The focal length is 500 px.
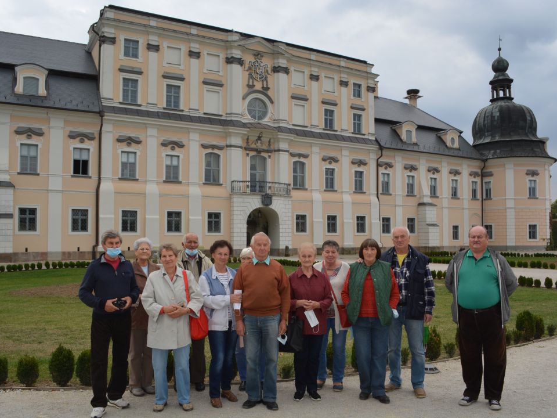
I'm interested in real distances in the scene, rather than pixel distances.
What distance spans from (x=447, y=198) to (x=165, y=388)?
123 ft

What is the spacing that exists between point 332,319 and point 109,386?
271 centimetres

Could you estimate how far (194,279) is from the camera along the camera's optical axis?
225 inches

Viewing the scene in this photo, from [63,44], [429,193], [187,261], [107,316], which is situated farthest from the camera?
[429,193]

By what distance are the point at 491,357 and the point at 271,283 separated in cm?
263

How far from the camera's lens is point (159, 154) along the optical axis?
28696 mm

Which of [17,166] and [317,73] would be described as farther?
[317,73]

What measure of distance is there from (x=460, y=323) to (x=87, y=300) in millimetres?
4159

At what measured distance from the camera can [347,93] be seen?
3525 cm

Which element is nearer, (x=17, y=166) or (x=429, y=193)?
(x=17, y=166)

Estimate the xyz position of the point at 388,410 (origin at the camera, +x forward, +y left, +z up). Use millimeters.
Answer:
(5411, -1190, -2181)

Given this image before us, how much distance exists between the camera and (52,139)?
26.3 meters

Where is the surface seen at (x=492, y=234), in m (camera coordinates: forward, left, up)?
(41.27, -17.67, -2.13)

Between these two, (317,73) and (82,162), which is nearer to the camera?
(82,162)

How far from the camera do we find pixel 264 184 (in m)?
31.1

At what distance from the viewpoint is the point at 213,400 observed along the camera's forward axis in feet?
18.1

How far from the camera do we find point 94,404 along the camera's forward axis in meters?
5.19

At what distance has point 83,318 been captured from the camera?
410 inches

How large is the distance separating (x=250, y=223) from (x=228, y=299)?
1101 inches

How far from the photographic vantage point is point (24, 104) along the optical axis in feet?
83.6

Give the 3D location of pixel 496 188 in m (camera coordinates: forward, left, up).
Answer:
(41.36, -18.04, 1.71)

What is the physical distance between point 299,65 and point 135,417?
3070cm

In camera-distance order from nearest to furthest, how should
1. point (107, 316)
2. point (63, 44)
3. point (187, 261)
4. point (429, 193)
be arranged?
point (107, 316) → point (187, 261) → point (63, 44) → point (429, 193)
